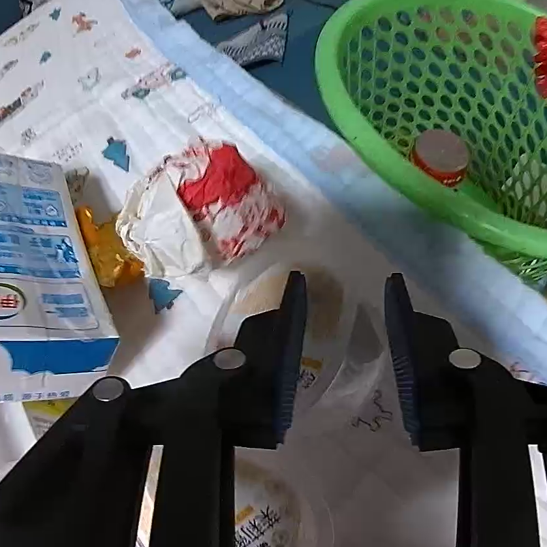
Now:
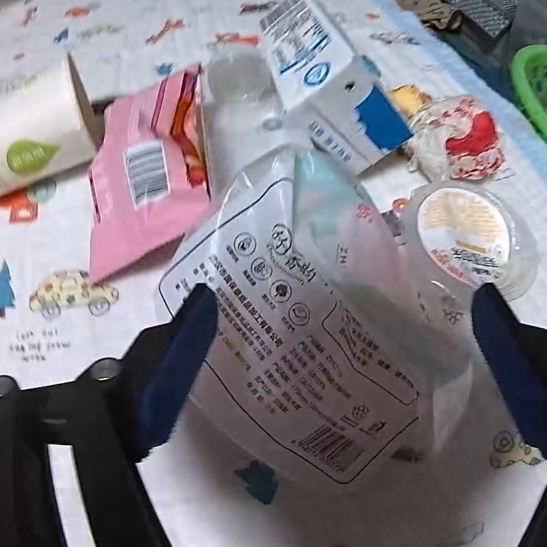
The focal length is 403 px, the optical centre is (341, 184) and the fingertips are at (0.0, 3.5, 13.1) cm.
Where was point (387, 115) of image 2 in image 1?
[65, 348]
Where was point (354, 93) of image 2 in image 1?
out of view
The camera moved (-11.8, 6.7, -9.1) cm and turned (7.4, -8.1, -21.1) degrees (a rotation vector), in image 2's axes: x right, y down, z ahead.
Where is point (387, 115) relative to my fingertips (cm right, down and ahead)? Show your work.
Match in image 1: (65, 348)
Lens distortion: too large to triangulate
Estimated depth ≈ 19.7 cm
Right of the camera = (x − centre x) × depth ÷ focal length = (387 − 341) × 19.7 ÷ 403 = 2.2 cm
Down from the camera = (y − centre y) × depth ÷ focal length = (115 − 184) × 19.7 ÷ 403 = -3.4 cm
From the fingertips = (right, down, depth) − fingertips = (2.2, -3.4, 19.7) − (0.0, 3.5, 13.1) = (2.2, -6.9, 6.6) cm
Between the fingers? no
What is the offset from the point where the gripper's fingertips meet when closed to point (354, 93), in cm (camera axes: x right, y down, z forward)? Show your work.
Match in image 1: out of view, so can't triangulate
Estimated depth ≈ 18.0 cm
Right of the camera = (x − centre x) × depth ÷ focal length = (354 − 341) × 18.0 ÷ 403 = 0.6 cm
Down from the camera = (y − centre y) × depth ÷ focal length = (93 − 184) × 18.0 ÷ 403 = -4.1 cm
From the fingertips = (right, down, depth) − fingertips = (0.6, -4.1, 18.0) − (0.0, 3.5, 13.1) = (0.6, -7.6, 4.9) cm
Between the fingers? no
